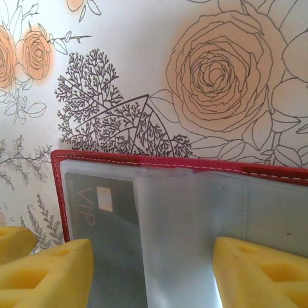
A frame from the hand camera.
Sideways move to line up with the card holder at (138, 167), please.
0.7 cm to the left to line up with the card holder at (138, 167).
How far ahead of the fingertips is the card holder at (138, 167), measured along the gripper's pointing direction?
Close to 2.4 cm.
